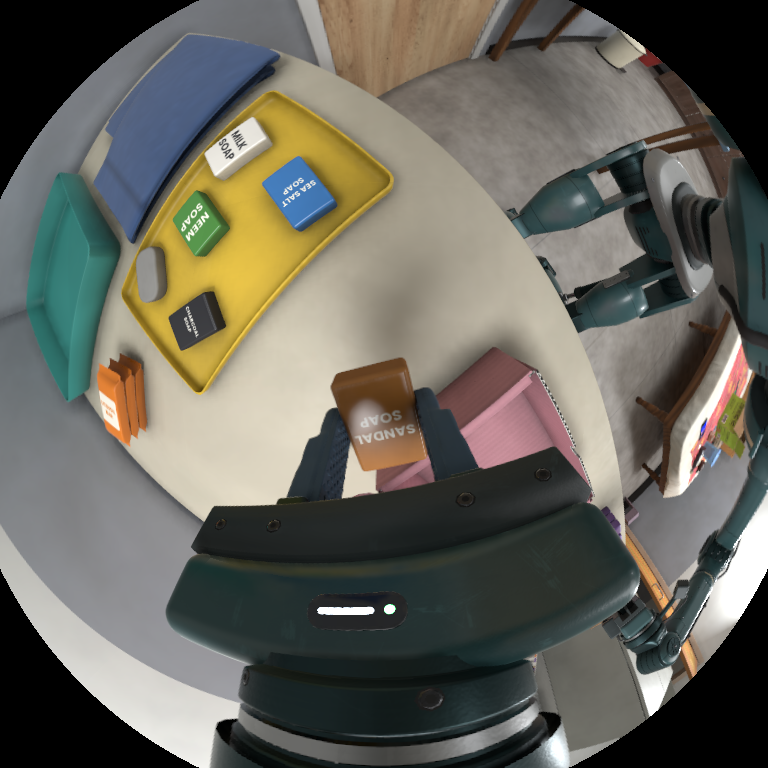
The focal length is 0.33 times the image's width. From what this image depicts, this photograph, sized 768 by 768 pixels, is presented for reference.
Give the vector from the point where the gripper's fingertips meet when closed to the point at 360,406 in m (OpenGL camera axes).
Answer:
(-0.011, 0.005, 0.017)

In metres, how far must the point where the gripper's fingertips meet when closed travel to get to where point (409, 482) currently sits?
0.148

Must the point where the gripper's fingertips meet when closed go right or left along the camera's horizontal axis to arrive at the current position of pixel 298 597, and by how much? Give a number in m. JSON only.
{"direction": "left", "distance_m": 0.016}

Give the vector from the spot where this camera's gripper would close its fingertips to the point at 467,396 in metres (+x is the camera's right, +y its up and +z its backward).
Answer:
(0.073, 0.006, -0.061)

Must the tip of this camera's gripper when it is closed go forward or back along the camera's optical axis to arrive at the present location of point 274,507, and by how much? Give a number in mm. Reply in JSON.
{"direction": "back", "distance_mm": 87}

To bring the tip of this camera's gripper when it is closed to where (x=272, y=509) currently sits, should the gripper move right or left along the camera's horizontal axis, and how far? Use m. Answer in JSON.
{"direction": "left", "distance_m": 0.031}

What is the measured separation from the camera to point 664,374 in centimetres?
108.4

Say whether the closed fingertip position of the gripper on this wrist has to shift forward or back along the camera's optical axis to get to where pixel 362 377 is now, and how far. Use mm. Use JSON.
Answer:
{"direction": "back", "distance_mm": 22}

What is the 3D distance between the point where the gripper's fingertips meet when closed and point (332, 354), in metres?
0.112

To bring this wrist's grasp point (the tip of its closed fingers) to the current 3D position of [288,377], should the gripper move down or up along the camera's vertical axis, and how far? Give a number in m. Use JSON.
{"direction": "up", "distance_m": 0.024}

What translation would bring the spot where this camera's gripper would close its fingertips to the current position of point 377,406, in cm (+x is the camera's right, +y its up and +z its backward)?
(-0.2, 0.5, 1.7)

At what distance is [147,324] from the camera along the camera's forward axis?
21.4 centimetres

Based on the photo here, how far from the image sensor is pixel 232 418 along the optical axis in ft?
0.887

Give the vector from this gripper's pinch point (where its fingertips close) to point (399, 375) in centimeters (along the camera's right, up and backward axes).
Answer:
(0.9, 2.1, 2.4)

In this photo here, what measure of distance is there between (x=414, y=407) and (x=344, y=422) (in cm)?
3.9

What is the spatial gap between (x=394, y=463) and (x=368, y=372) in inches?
2.30

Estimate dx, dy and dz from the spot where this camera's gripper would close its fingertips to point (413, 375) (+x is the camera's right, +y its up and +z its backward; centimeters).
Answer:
(3.0, 2.5, -10.0)

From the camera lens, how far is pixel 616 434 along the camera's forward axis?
1.256 metres

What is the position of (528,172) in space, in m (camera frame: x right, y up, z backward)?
(0.631, 0.924, -0.723)

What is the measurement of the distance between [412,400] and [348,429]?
39 millimetres
